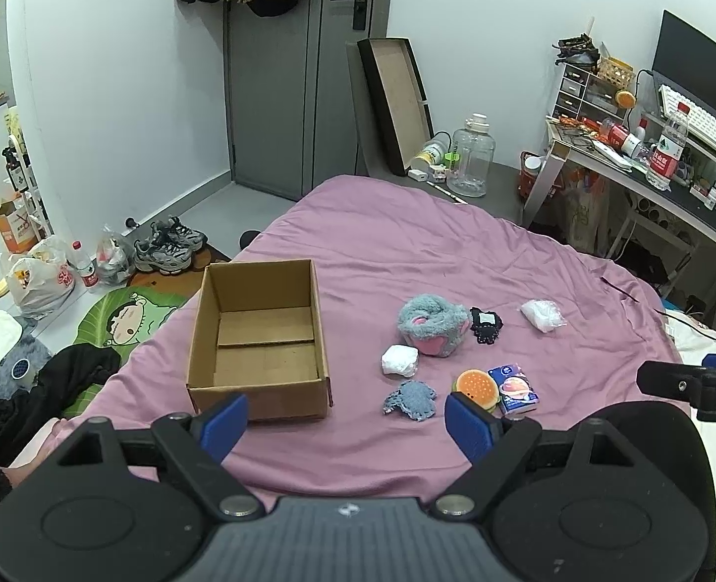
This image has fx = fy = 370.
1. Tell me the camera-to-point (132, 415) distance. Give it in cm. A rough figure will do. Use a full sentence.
The camera is separated from point (132, 415) by 40 centimeters.
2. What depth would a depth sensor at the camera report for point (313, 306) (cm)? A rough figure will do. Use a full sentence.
Measured from the camera, point (313, 306) is 47 centimeters away.
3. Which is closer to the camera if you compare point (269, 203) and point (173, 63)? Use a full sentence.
Between point (269, 203) and point (173, 63), the one that comes first in depth is point (173, 63).
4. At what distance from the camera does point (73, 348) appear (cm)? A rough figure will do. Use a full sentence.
Measured from the camera, point (73, 348) is 86 centimeters away.
